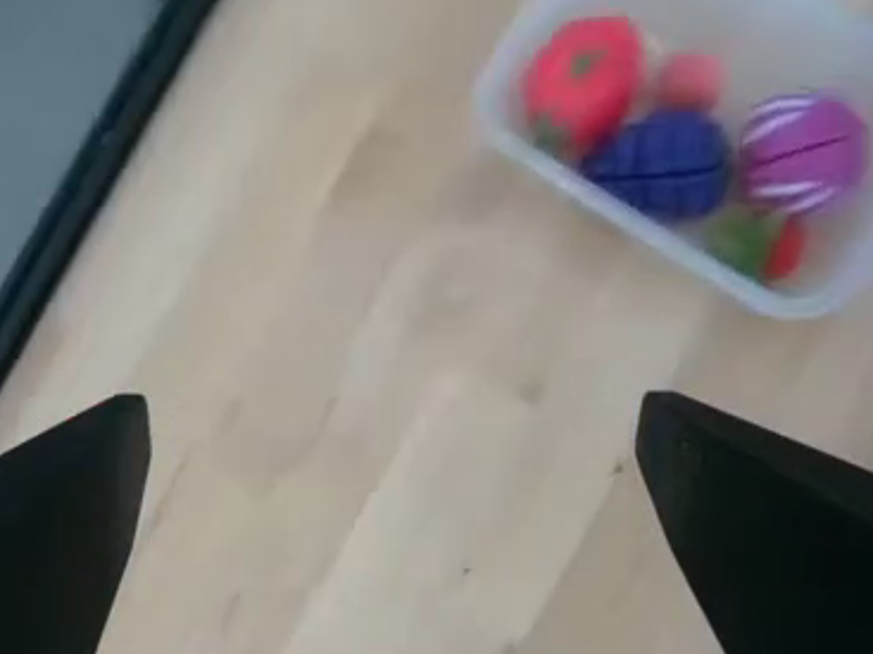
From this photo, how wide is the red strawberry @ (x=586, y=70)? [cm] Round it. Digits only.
5
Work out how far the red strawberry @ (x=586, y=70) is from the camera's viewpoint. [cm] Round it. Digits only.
34
